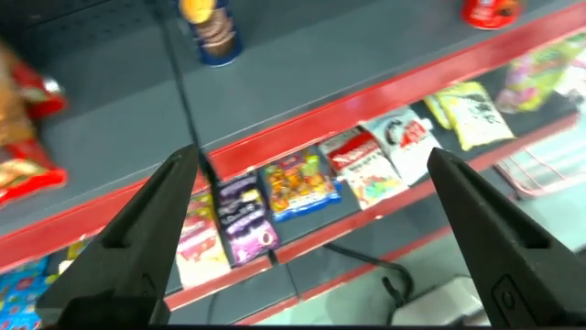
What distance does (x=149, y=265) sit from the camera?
8.3 cm

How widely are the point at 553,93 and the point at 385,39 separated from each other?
726 millimetres

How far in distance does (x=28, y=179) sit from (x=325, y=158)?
1.876 feet

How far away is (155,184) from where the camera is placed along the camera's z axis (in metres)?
0.101

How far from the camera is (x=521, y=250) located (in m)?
0.076

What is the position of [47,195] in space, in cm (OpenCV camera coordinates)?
(-27.4, 2.7, 33.0)

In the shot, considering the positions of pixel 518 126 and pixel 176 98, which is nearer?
pixel 176 98

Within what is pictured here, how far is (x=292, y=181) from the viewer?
2.383ft

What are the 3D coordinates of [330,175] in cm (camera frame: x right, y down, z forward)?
(8.9, 1.1, 73.4)

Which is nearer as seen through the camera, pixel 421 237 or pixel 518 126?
pixel 518 126

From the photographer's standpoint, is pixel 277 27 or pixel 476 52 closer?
pixel 476 52

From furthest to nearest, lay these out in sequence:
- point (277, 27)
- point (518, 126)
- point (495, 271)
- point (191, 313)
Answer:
point (191, 313)
point (518, 126)
point (277, 27)
point (495, 271)

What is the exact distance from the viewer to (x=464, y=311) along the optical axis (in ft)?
2.748

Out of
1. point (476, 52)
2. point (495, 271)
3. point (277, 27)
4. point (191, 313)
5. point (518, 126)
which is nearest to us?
point (495, 271)

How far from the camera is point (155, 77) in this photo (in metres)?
0.411

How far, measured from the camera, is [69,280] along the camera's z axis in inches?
2.71

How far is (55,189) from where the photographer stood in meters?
0.333

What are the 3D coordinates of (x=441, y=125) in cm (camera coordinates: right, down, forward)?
(39.3, -12.2, 79.3)

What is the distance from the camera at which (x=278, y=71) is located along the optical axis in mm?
382

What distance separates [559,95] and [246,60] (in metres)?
0.882

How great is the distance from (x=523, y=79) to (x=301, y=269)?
842mm

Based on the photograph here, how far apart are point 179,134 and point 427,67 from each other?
30.3 cm

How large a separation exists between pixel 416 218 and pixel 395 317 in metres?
0.383
